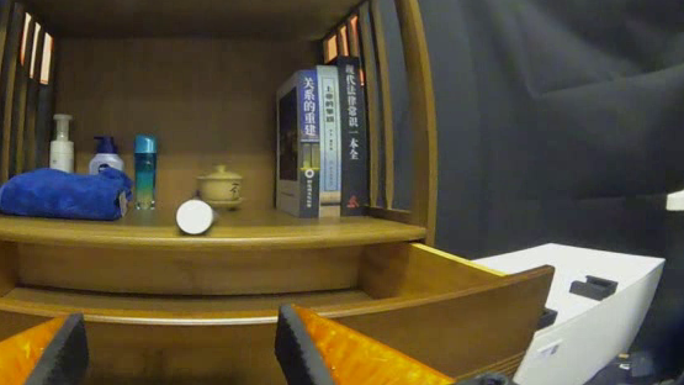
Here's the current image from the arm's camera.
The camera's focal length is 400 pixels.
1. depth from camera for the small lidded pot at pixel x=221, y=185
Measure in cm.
65.8 cm
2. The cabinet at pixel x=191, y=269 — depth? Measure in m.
0.524 m
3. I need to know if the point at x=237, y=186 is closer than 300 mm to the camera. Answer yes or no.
no
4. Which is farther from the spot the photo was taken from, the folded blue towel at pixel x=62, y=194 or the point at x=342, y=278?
the point at x=342, y=278
